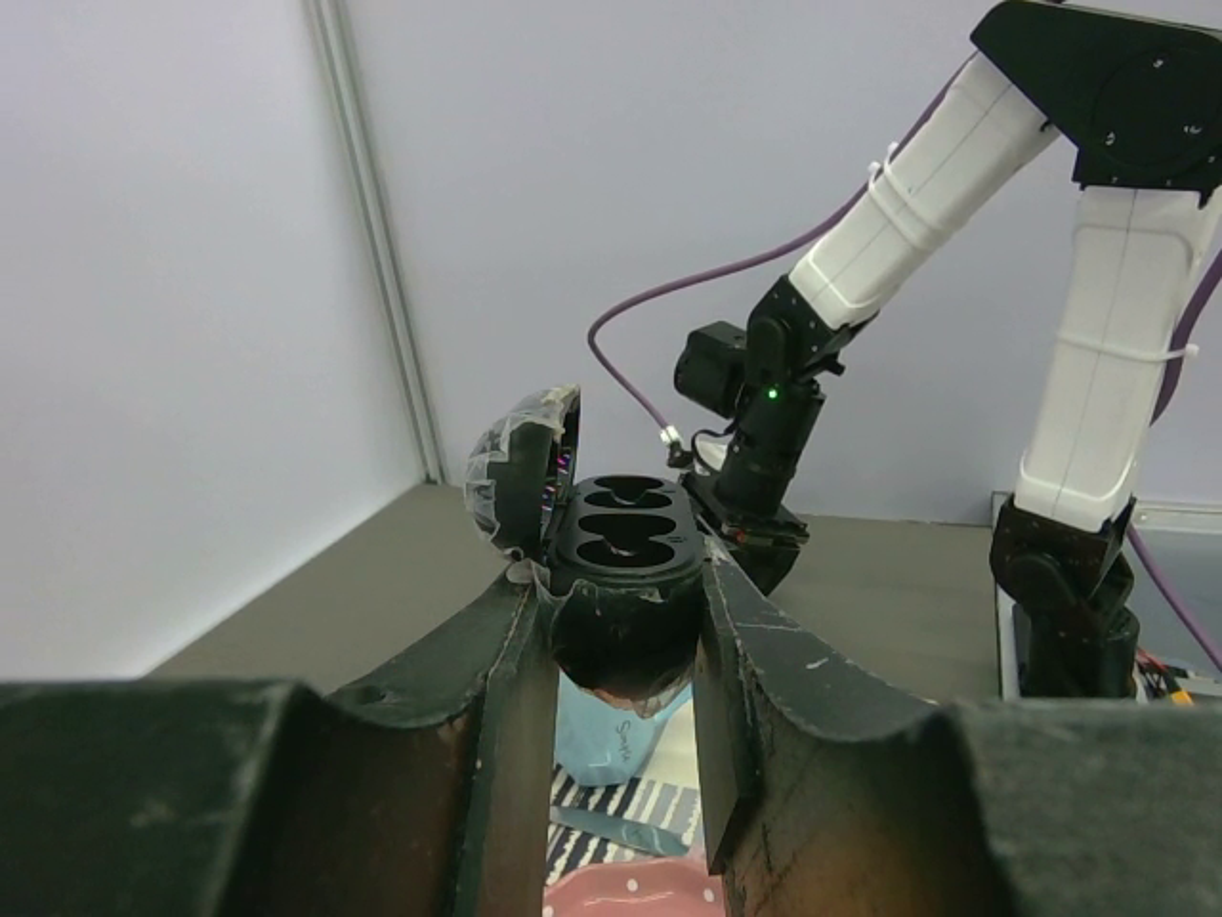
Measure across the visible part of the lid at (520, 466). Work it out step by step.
Real size ≈ 2.3 cm
Edge pixels: (511, 554), (527, 398)
Size in pixels = √((527 - 511)² + (554 - 398)²) = 157 px
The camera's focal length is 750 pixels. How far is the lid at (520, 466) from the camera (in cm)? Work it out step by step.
Depth = focal length × real size / size in pixels = 750 × 2.3 / 157 = 11.0 cm
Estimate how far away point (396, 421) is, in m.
1.024
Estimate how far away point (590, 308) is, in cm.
89.0
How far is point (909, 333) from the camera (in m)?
0.758
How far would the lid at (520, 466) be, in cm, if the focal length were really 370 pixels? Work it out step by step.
Depth = focal length × real size / size in pixels = 370 × 2.3 / 157 = 5.4 cm
